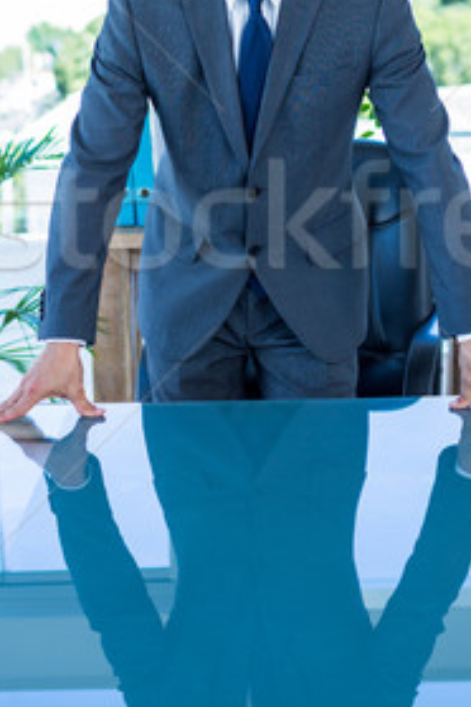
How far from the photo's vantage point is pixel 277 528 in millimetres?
1660

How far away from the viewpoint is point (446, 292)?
7.16ft

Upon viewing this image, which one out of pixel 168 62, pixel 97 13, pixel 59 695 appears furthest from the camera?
pixel 97 13

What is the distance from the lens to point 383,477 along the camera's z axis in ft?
6.05

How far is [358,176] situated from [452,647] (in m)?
1.89

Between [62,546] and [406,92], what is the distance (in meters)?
0.99

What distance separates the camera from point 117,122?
229 cm

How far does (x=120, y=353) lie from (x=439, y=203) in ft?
6.52

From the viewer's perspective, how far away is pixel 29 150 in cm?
409

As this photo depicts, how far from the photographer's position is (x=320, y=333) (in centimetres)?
236

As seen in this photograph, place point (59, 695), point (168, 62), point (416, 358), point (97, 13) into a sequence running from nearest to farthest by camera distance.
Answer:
1. point (59, 695)
2. point (168, 62)
3. point (416, 358)
4. point (97, 13)

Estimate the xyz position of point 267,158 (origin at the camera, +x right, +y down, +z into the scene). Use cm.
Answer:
(5, -30, 228)

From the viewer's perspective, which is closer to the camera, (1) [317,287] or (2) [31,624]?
(2) [31,624]

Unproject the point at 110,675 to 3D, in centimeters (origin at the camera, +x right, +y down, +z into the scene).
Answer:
(-11, 27, 133)

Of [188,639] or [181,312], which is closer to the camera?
[188,639]

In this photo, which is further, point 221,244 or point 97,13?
point 97,13

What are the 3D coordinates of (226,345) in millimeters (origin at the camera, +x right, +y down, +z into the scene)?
(-14, -13, 2394)

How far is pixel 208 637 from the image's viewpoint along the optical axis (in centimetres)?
139

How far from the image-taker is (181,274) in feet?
7.77

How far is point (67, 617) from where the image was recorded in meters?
1.47

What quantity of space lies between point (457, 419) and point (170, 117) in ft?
2.09

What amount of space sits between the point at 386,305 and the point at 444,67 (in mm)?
1888

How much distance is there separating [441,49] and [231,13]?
8.21ft
